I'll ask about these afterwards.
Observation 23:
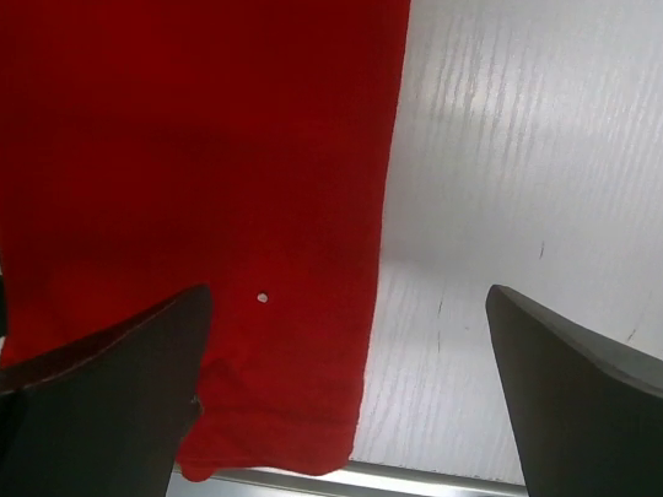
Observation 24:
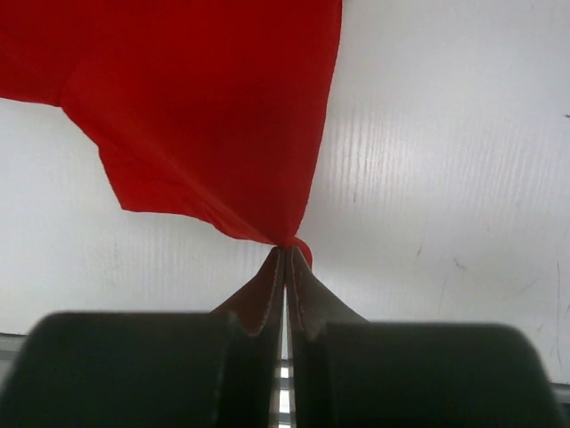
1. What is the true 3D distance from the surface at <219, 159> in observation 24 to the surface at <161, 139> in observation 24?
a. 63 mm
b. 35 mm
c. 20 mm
b
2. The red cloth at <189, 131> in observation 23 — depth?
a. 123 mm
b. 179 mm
b
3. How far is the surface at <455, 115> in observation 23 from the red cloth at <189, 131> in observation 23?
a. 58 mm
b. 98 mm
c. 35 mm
b
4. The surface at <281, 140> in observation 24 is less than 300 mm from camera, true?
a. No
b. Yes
b
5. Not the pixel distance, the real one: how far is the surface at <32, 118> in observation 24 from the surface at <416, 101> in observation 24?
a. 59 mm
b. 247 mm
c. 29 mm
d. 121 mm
b
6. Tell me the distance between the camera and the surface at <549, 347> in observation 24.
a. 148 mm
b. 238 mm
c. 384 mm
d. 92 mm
b
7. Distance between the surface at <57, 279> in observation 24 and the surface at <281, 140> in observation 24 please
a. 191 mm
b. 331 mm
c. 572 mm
a
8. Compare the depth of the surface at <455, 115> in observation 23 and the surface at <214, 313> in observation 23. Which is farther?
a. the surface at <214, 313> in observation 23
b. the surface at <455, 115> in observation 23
a
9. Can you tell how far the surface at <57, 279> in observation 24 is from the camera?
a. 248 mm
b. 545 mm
a
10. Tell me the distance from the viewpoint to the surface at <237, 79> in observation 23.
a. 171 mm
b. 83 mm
a
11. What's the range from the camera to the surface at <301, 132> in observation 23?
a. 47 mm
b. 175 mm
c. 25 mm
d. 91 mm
b
